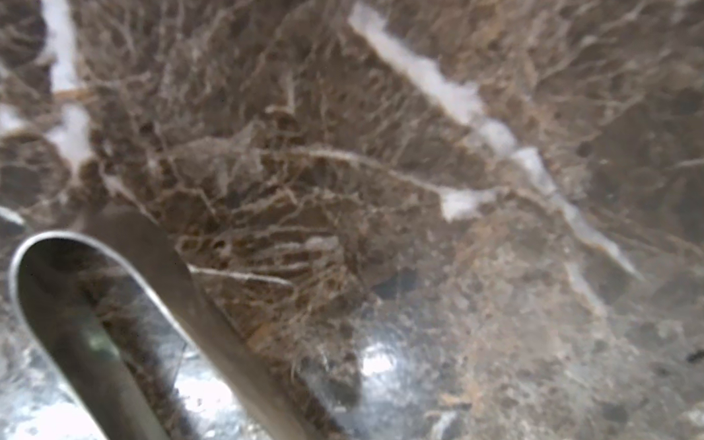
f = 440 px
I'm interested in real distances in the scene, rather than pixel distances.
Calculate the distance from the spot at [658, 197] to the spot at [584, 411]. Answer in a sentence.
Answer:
The distance is about 5.4 centimeters.
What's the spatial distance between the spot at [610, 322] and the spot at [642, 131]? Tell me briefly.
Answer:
Close to 4.2 centimeters.
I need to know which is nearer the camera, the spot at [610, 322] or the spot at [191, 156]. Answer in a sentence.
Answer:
The spot at [191, 156] is closer to the camera.
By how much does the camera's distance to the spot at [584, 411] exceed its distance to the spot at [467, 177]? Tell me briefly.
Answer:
About 2.3 centimeters further away.
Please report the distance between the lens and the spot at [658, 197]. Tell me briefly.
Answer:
Maybe 10.6 centimeters.
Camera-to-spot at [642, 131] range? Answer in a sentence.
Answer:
It's 10.1 centimeters away.
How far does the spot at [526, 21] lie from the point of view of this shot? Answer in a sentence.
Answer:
I'd say 9.1 centimeters.
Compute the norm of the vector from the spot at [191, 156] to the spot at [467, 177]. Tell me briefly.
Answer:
Looks like 5.7 centimeters.
